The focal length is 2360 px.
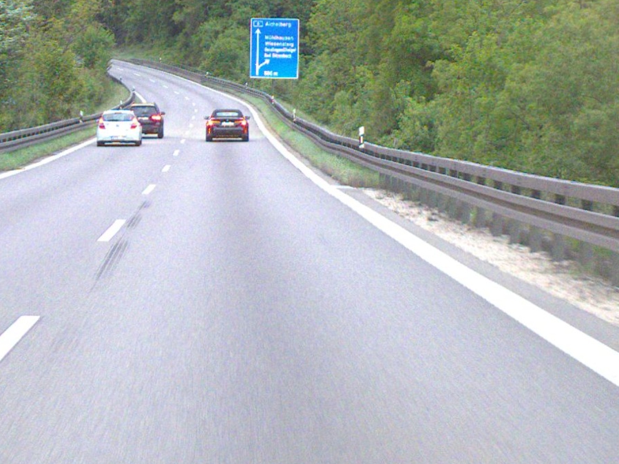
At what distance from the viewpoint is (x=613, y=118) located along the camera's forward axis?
204 feet

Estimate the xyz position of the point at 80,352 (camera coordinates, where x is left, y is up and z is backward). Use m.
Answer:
(1.53, -0.80, -15.78)

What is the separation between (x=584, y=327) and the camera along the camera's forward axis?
59.2 feet

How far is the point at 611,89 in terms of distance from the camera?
2571 inches

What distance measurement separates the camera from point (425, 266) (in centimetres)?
2493

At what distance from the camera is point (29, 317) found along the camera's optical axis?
18156mm

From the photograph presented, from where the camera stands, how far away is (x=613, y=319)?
1889 cm

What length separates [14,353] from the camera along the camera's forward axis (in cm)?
1554

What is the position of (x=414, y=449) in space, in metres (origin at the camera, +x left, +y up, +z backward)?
(-0.50, -1.03, -11.30)

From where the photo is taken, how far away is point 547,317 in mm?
18891

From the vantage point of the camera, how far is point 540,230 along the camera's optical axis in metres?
31.2
